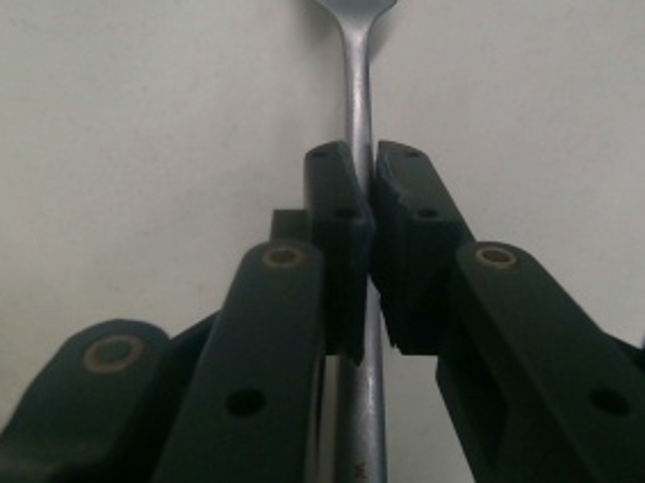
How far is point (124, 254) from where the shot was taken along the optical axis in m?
0.109

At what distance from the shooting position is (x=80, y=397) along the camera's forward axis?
5.7cm

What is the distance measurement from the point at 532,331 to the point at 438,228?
2.4 cm

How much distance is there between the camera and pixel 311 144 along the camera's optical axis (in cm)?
11.9

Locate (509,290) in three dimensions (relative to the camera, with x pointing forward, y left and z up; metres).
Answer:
(0.072, -0.027, -0.007)

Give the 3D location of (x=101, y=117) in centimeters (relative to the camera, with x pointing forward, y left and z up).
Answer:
(11.0, 4.9, 2.8)

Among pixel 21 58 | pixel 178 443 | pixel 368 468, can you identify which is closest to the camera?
pixel 178 443

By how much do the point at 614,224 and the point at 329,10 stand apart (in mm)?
97

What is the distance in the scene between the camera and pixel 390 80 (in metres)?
0.124

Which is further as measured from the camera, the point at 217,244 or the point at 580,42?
the point at 580,42

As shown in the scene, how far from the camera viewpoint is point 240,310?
0.221 ft

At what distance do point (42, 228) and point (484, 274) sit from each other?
0.296 feet

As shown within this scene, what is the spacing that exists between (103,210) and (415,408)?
0.284 feet

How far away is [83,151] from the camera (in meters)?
0.108

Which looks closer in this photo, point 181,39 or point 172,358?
point 172,358

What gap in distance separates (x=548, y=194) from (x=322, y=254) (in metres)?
0.082

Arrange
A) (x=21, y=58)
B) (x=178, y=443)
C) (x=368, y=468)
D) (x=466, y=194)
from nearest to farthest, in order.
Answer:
(x=178, y=443) → (x=368, y=468) → (x=21, y=58) → (x=466, y=194)

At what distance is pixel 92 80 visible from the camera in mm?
110

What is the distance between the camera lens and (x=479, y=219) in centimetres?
12.8

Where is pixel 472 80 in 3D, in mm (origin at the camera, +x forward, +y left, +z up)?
(129, -40, 42)

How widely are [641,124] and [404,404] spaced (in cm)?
10.5

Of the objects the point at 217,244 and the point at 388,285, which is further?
the point at 217,244

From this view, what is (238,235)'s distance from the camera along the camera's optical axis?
11.5cm
